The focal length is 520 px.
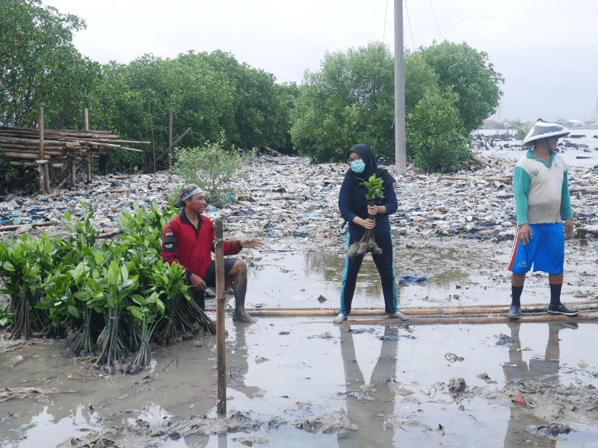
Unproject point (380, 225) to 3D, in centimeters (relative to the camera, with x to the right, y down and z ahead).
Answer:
(74, 1, 477)

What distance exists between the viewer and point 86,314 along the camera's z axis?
13.8 feet

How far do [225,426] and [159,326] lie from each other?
66.3 inches

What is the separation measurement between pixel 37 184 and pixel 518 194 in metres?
13.9

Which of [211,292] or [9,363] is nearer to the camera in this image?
[9,363]

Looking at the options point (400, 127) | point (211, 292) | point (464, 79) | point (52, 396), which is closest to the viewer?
point (52, 396)

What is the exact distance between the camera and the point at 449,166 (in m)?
19.5

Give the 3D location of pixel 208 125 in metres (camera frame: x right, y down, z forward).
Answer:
(-4.41, -4.78, 25.28)

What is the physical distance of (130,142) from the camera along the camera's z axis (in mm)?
16172

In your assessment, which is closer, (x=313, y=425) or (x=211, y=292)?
(x=313, y=425)

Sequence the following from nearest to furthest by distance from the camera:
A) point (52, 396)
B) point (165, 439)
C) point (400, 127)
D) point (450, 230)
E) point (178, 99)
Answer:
point (165, 439) → point (52, 396) → point (450, 230) → point (400, 127) → point (178, 99)

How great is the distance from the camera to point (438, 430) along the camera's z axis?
2.98m

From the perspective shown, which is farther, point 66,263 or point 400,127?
point 400,127

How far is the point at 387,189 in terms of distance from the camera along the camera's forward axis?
474 centimetres

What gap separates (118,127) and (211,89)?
22.3 ft

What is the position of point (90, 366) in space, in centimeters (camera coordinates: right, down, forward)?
(-160, 109, 399)

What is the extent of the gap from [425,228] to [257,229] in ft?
10.5

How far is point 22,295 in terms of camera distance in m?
4.69

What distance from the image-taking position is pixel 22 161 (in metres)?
13.6

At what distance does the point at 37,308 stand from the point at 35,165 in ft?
34.4

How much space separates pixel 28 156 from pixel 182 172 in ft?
13.8

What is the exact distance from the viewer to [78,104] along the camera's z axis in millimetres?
15938

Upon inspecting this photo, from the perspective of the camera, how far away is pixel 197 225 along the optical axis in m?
4.82
